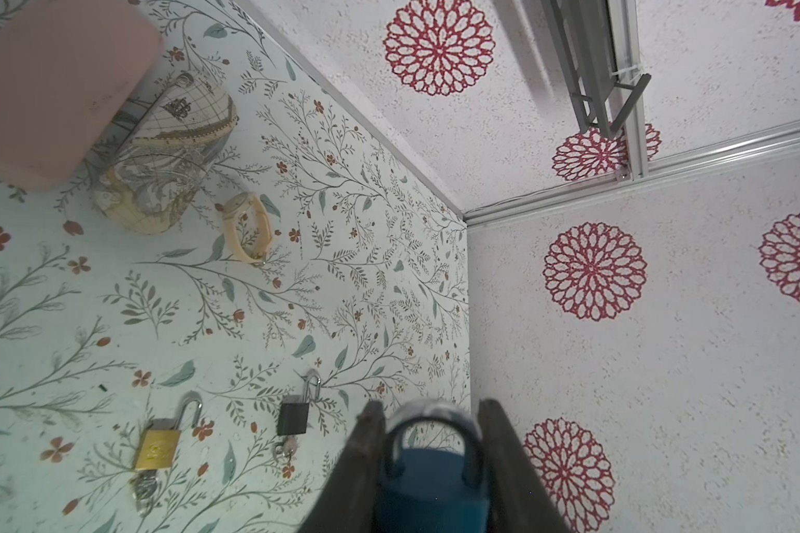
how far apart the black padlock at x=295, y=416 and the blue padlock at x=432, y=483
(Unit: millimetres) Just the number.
363

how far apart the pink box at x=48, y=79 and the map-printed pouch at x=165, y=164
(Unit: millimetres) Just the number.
83

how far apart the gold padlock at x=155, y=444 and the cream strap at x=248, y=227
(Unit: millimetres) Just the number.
193

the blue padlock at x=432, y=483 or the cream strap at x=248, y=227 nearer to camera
blue padlock

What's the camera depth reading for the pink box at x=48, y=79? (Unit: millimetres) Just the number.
242

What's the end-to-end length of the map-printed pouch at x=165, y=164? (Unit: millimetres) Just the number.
159

